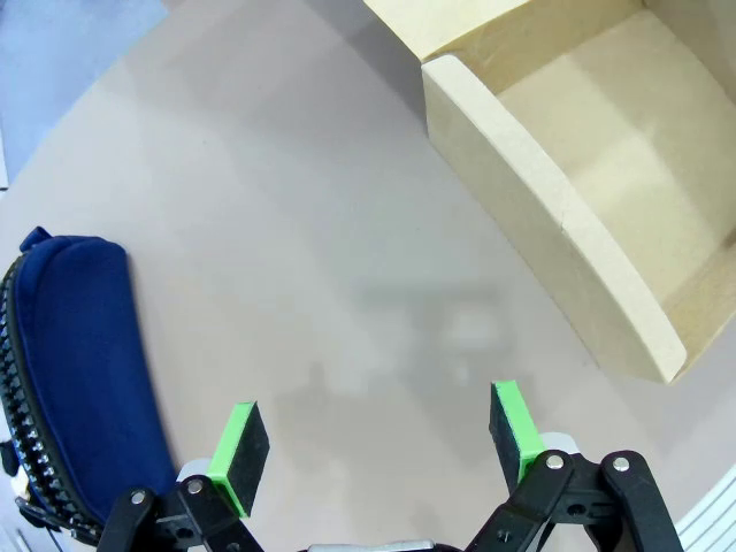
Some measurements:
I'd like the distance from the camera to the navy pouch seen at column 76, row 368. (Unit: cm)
21.8
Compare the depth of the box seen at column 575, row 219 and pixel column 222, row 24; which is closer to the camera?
box seen at column 575, row 219
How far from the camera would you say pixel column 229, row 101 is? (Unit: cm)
28.4
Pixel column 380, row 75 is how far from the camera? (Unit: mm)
268
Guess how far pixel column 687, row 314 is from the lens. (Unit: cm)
19.7
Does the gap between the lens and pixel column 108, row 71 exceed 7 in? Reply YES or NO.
YES.
